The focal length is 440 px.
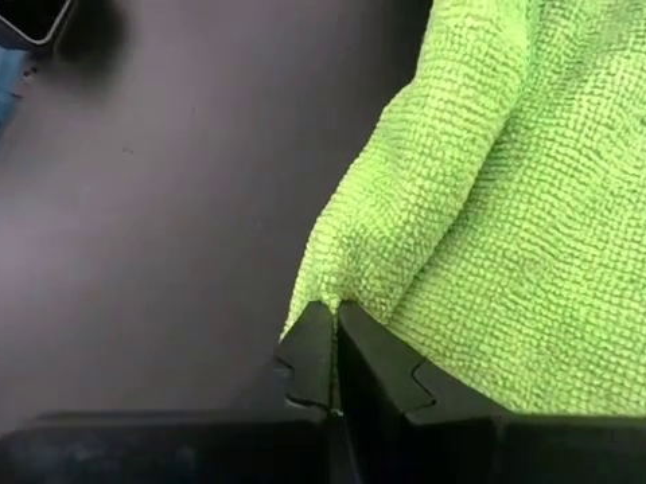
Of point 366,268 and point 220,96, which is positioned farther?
point 220,96

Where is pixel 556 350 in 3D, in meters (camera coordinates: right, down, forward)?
(0.054, 0.025, 0.105)

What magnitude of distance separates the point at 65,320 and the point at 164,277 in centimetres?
4.3

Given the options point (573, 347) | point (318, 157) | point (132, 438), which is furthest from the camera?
point (318, 157)

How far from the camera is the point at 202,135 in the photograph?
0.152m

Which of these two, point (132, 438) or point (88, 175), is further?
point (88, 175)

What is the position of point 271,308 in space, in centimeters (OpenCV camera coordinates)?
(-1.6, 2.0, 12.8)

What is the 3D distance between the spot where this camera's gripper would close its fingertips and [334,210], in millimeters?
27

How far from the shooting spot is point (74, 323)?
147 mm

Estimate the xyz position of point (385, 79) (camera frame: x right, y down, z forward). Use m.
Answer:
(0.019, -0.051, 0.138)

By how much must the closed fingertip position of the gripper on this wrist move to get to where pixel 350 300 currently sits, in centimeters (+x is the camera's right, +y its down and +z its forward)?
(0.3, -0.5, -0.5)

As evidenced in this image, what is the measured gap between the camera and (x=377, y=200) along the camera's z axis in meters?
0.109

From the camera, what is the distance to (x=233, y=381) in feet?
0.412

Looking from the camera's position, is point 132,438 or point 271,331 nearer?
point 132,438

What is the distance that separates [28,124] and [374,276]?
170 mm

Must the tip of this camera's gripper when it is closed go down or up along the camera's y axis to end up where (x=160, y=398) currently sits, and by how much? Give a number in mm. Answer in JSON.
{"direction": "down", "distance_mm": 29}

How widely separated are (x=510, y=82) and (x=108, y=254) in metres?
0.136

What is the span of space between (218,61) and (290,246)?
0.080 metres

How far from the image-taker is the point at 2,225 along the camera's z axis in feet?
0.557

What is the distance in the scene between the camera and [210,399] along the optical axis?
0.126m

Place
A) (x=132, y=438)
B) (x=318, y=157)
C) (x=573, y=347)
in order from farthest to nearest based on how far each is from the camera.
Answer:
(x=318, y=157), (x=573, y=347), (x=132, y=438)

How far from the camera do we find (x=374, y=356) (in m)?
0.074

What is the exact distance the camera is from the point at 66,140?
6.76 inches

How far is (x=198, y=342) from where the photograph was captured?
0.432 ft

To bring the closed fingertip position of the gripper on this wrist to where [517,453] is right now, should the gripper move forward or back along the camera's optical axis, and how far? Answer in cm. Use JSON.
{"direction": "back", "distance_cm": 7.4}

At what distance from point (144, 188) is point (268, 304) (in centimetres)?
6.6

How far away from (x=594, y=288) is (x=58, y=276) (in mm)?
169
